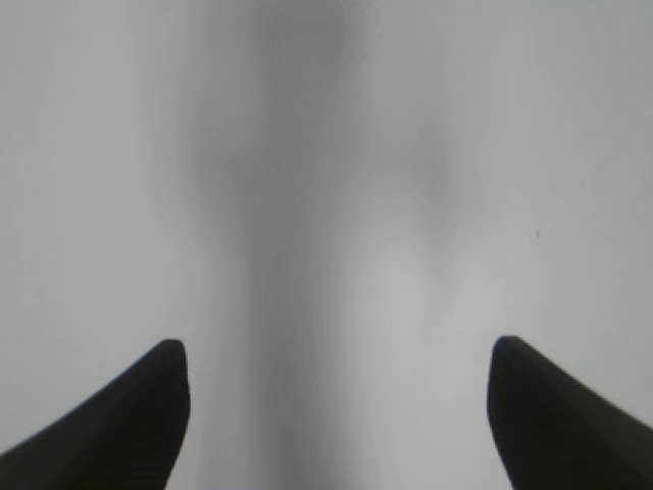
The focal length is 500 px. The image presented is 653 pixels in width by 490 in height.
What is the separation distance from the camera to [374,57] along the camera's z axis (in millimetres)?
239

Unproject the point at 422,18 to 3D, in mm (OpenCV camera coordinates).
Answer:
(45, -97, 234)

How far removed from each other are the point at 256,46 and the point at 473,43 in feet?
0.338

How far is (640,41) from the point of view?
0.723ft

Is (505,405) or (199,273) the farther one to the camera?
(199,273)

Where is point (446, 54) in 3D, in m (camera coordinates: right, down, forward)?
(0.055, -0.080, 0.233)

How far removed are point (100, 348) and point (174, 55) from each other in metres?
0.161

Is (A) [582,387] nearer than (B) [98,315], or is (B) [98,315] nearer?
(A) [582,387]

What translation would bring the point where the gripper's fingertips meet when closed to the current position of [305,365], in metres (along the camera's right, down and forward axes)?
(-0.013, 0.036, 0.139)

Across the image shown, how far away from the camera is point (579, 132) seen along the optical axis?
0.227 m

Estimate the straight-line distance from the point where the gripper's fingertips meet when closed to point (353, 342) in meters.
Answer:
0.136

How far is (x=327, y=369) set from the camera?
0.844 ft

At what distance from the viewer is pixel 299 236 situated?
252 millimetres

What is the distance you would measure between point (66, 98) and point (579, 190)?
25.8cm

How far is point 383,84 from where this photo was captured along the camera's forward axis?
239 mm

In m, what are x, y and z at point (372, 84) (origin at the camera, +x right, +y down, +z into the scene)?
(0.022, -0.069, 0.240)

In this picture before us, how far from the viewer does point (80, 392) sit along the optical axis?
0.281m

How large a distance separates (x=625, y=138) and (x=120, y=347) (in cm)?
27.0

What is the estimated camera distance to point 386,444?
0.257m

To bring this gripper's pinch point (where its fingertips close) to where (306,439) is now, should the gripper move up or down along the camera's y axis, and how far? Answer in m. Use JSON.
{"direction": "down", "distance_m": 0.075}

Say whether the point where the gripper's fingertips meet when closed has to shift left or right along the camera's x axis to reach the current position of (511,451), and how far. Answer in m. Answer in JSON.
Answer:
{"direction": "right", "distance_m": 0.036}

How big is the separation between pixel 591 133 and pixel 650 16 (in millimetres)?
54

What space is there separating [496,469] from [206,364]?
0.155 m

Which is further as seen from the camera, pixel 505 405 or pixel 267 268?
pixel 267 268

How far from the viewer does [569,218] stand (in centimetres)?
23.2
